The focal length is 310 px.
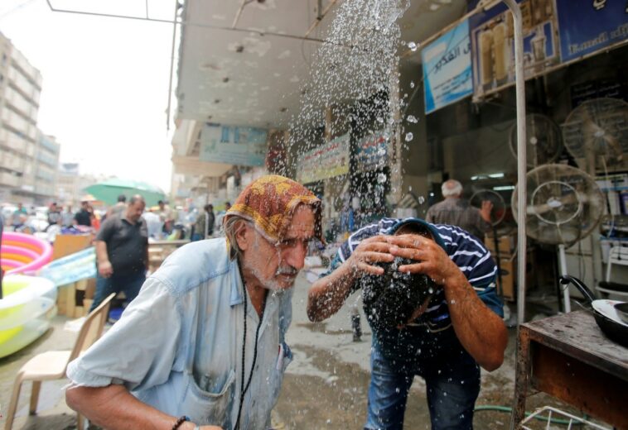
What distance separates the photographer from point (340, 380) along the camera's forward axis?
3439 mm

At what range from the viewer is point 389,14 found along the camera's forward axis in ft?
17.3

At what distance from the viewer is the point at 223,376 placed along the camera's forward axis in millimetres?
1219

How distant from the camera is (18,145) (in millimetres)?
59969

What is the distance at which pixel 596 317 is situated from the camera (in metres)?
1.31

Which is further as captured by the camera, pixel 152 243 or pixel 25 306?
pixel 152 243

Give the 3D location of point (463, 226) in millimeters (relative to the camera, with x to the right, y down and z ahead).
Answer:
(2333, 175, 4812)

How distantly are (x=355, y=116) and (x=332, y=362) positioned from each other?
19.7ft

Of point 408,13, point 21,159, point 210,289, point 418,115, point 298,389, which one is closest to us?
point 210,289

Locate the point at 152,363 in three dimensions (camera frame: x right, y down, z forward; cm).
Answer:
(-56, 52, 108)

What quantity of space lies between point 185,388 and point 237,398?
0.85 feet

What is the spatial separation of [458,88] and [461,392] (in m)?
4.47

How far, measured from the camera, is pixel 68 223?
13070 mm

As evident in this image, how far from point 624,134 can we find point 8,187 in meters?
78.0

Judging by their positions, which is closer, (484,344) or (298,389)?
(484,344)

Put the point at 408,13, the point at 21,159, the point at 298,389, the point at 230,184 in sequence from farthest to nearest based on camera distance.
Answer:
1. the point at 21,159
2. the point at 230,184
3. the point at 408,13
4. the point at 298,389

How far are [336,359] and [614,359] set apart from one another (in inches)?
125

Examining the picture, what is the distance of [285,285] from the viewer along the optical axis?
1278 mm

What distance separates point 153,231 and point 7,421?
34.6 ft

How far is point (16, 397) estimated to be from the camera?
2652 mm

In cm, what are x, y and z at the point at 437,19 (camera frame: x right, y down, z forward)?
(228, -361, 568)

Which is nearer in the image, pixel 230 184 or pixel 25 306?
pixel 25 306

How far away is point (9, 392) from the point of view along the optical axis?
3393 millimetres
